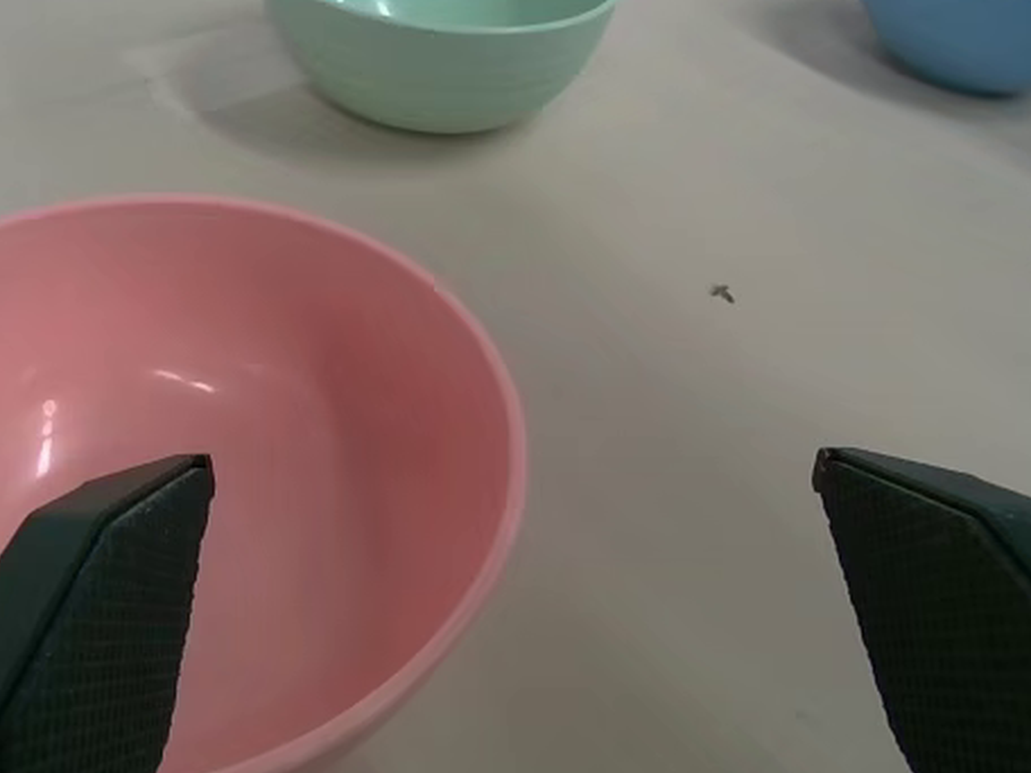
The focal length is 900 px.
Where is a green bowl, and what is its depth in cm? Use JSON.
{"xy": [507, 5], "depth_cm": 37.1}
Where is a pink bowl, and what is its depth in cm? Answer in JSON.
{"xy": [64, 344], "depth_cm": 21.0}
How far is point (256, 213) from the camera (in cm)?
20.8
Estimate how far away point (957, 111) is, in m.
0.408
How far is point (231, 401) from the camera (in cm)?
22.1
